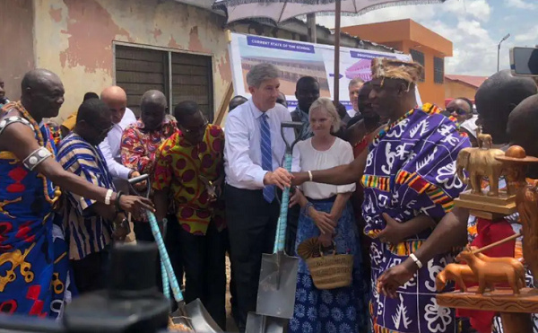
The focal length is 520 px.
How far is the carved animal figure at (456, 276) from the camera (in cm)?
128.9
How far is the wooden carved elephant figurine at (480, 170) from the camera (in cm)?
139.7
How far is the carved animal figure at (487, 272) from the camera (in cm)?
121.8
